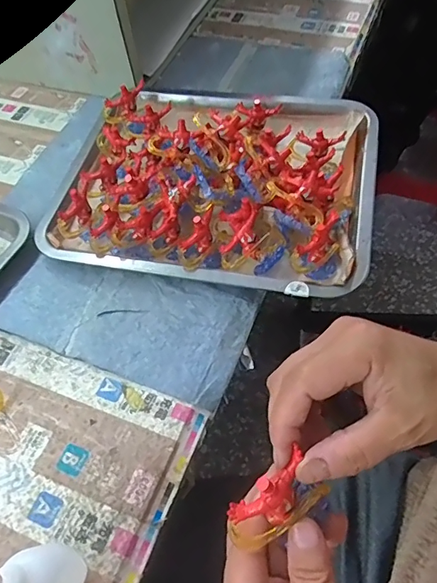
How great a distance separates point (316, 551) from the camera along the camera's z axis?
23.2 centimetres

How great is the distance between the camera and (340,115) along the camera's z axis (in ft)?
1.66

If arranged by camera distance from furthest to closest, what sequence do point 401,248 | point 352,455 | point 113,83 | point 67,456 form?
point 401,248 → point 113,83 → point 67,456 → point 352,455

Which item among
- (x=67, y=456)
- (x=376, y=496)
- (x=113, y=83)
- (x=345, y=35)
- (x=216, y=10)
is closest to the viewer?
(x=67, y=456)

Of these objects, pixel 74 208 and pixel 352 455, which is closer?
pixel 352 455

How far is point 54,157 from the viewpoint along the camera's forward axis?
52.7cm

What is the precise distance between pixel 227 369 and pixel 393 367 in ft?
0.54

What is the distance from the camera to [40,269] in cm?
43.7

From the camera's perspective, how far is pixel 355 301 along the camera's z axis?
47.70 inches

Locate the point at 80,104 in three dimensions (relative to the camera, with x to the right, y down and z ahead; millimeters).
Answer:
(-176, -238, 583)

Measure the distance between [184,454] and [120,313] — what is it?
135 millimetres

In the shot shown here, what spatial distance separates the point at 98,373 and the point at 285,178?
0.23 meters

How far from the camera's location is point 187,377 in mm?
368

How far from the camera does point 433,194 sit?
125.4 centimetres

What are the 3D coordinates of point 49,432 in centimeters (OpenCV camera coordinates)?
(-13.1, 10.9, 35.5)

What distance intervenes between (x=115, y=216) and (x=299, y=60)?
359mm

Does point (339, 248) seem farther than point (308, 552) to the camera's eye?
Yes

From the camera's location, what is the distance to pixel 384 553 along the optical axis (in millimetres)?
378

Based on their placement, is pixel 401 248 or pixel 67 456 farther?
pixel 401 248

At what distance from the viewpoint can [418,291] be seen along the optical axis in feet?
3.95

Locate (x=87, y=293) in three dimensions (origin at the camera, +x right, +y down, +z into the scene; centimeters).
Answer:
(-12.0, 0.2, 42.1)

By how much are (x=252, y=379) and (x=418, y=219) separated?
2.293 ft

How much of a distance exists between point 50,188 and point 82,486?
31.0 centimetres
